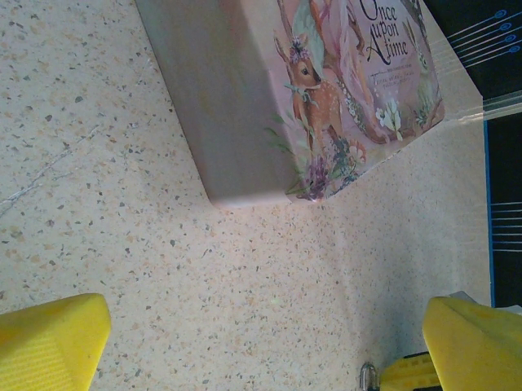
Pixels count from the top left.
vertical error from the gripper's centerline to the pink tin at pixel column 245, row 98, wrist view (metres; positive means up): +0.043
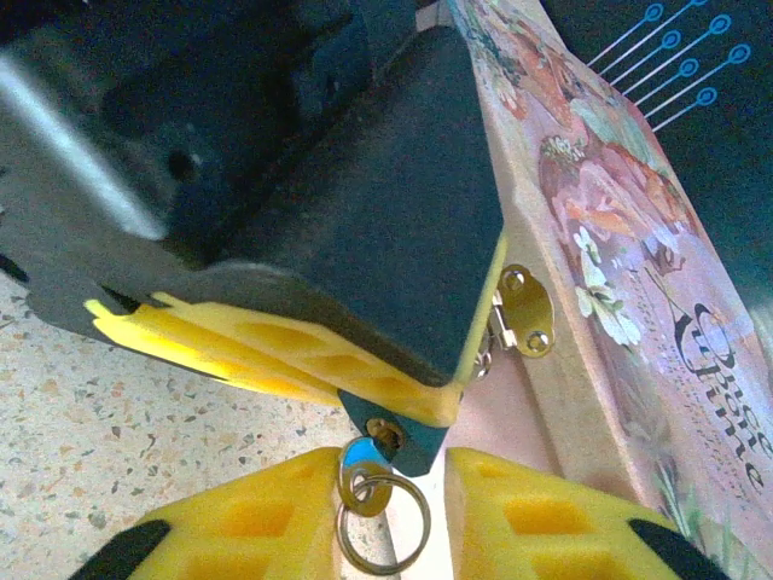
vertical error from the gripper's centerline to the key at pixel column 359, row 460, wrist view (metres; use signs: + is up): +0.004
